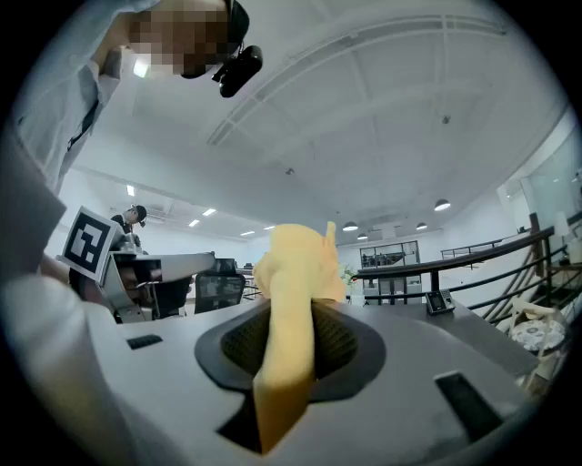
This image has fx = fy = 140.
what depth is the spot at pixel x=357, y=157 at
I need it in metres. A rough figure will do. 3.03 metres
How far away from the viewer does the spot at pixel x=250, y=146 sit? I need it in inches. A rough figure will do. 103 inches
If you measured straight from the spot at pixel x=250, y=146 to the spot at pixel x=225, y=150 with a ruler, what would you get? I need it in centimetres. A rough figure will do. 54 centimetres
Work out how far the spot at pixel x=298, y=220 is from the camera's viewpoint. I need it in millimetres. 4470 millimetres
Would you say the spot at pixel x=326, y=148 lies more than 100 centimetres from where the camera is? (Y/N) Y
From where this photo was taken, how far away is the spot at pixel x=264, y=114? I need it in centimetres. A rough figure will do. 196 centimetres
